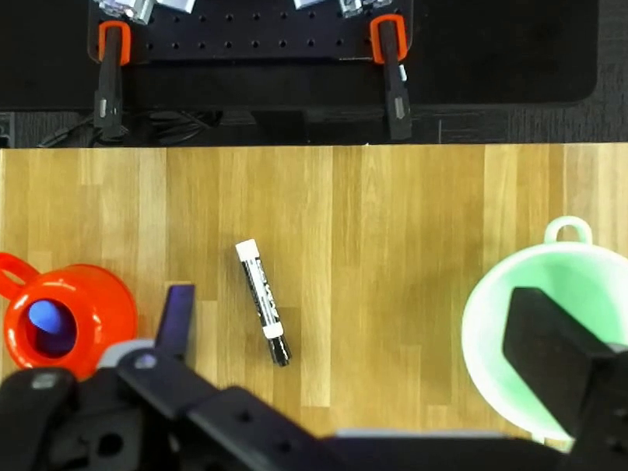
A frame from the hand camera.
Depth to the point at 253,461, please. Roughly is fine. Answer in a sentence.
Answer: Looking through the camera, the point at 253,461 is about 8 cm away.
What's the depth of the point at 615,469 in this frame? Roughly is fine. Answer in a sentence.
Answer: Relative to the camera, the point at 615,469 sits at a depth of 8 cm.
depth of the point at 233,214
Roughly is fine. Answer in a sentence.
Answer: The z-distance from the camera to the point at 233,214 is 55 cm.
Looking at this photo, what's the depth of the point at 497,188? Roughly is fine. Answer in a sentence.
Answer: The depth of the point at 497,188 is 54 cm.
